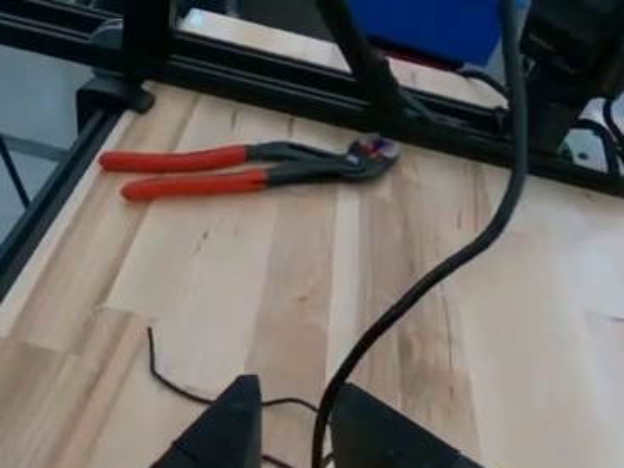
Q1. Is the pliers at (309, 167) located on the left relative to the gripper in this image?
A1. nope

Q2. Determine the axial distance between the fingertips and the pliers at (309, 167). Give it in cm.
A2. about 33.8 centimeters

